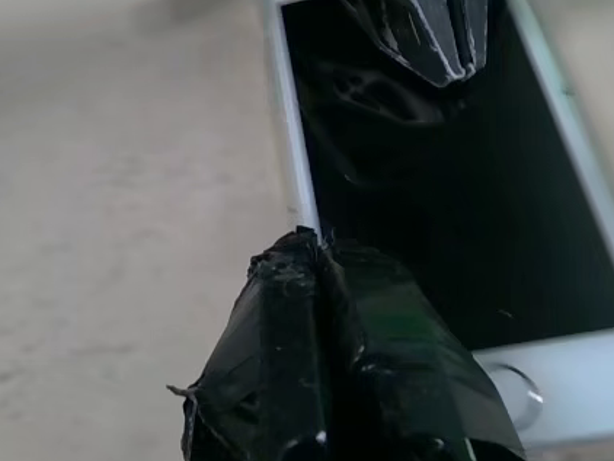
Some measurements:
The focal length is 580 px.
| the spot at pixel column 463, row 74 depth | 114 mm. |
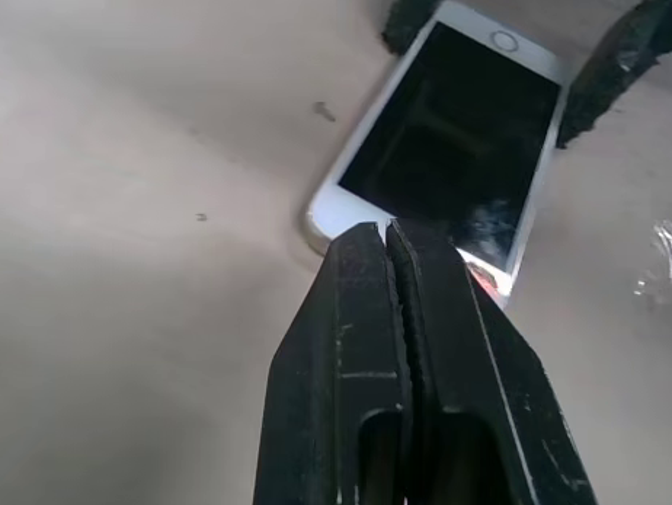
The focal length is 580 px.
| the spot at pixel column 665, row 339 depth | 160 mm. |
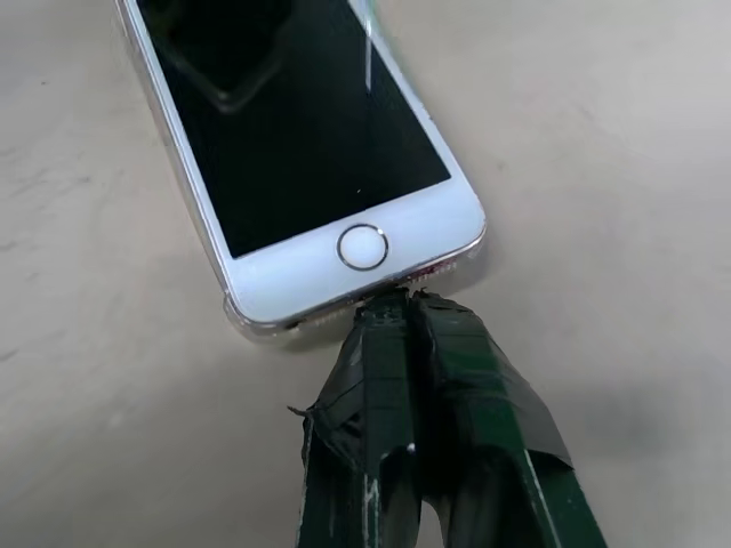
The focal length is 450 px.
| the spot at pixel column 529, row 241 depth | 110 mm. |
